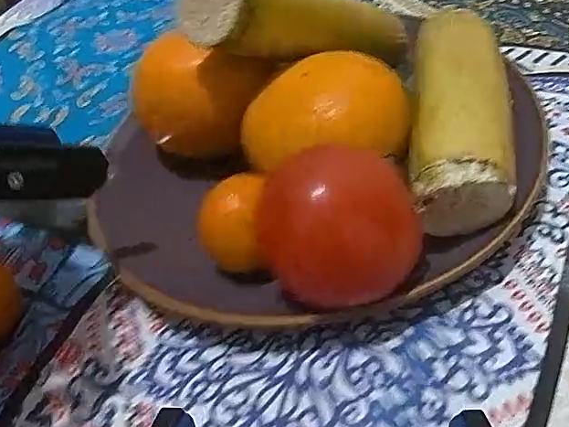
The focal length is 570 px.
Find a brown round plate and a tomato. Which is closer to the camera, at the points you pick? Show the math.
Brown round plate: at (143, 212), depth ≈ 23.2 cm
Tomato: at (336, 212), depth ≈ 15.4 cm
Comparison: 15.4 < 23.2
Closer: tomato
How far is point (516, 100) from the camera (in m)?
0.22
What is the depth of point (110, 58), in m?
0.33
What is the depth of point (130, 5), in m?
0.37
